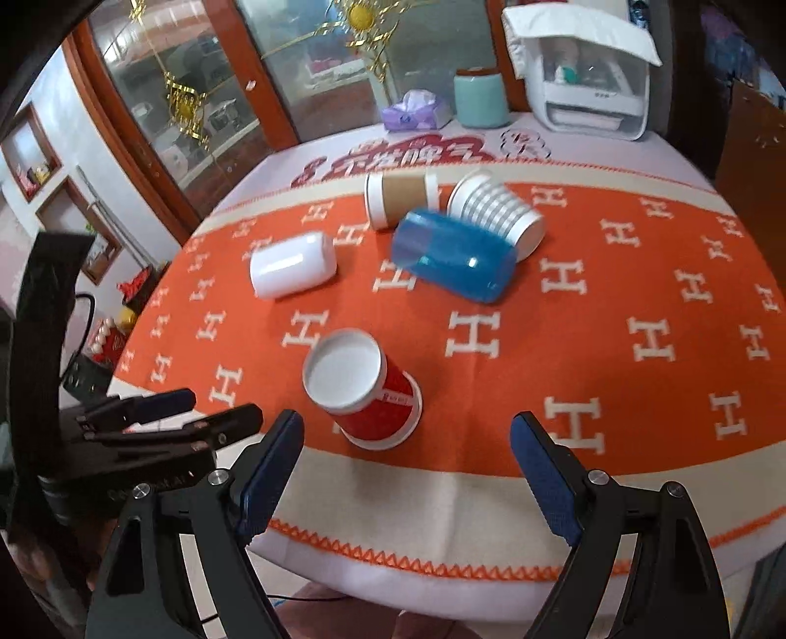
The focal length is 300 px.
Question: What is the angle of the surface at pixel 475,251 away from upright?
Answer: 70 deg

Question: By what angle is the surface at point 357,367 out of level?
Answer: 5 deg

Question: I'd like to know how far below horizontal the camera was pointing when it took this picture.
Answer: 51 deg

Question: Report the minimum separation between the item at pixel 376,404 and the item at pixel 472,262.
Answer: 89 millimetres

